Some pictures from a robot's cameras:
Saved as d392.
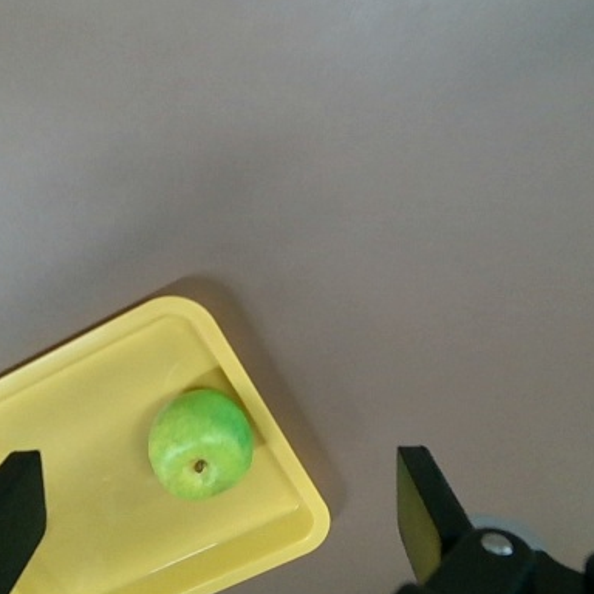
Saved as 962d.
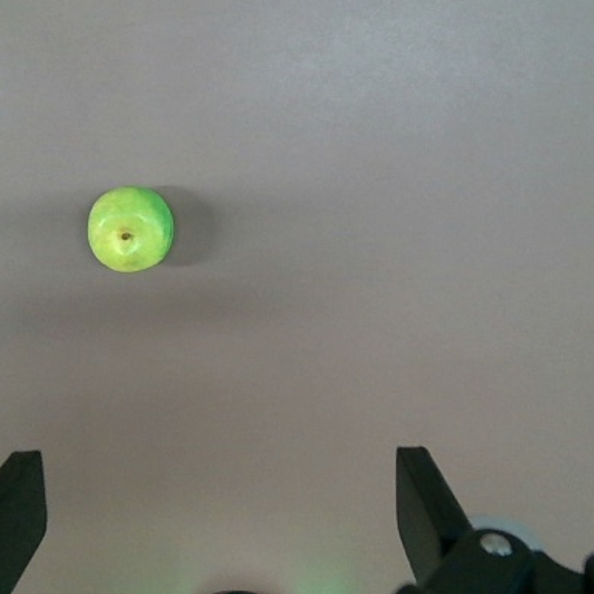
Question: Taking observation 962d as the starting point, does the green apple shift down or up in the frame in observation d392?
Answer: Down.

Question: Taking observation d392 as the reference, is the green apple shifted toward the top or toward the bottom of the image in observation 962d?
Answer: Toward the top.

